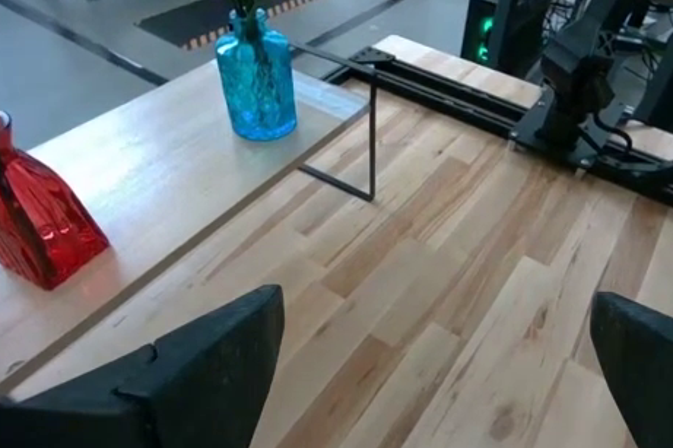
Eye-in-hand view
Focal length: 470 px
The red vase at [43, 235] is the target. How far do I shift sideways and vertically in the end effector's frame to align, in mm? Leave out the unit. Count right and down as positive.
(-244, 51)
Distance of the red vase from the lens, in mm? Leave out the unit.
305
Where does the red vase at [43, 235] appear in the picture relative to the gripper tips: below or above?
above
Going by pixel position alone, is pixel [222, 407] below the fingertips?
yes
